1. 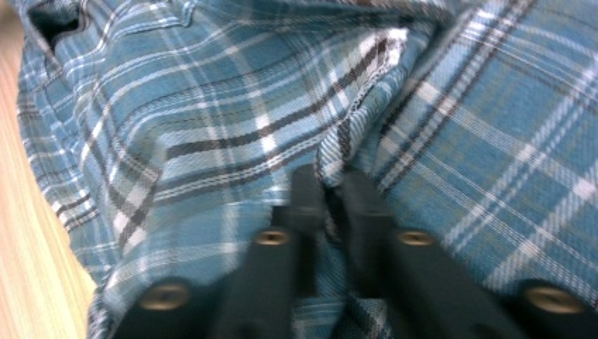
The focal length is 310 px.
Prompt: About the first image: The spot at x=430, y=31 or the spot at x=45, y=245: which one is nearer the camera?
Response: The spot at x=430, y=31, by the look of it.

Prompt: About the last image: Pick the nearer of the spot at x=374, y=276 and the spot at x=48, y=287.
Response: The spot at x=374, y=276 is closer to the camera.

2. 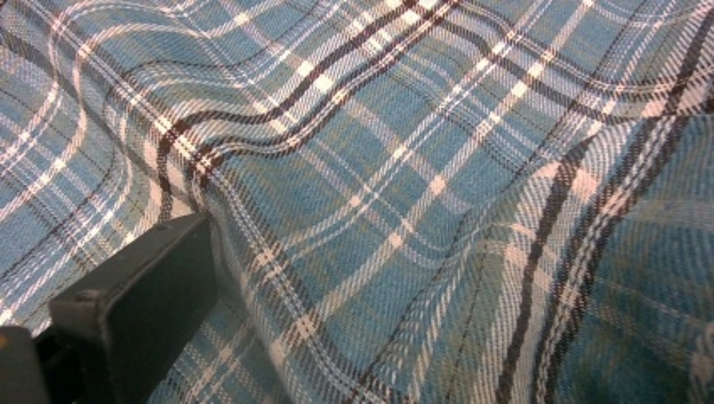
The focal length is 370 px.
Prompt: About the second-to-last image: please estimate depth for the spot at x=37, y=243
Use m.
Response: Roughly 0.16 metres from the viewpoint.

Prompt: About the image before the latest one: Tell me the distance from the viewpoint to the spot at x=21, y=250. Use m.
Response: I'd say 0.16 metres.

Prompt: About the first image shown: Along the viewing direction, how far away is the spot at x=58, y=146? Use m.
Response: I'd estimate 0.18 metres.

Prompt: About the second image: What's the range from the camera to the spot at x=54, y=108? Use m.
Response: I'd say 0.12 metres.

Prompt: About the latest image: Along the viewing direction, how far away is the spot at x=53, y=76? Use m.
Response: Somewhere near 0.13 metres.

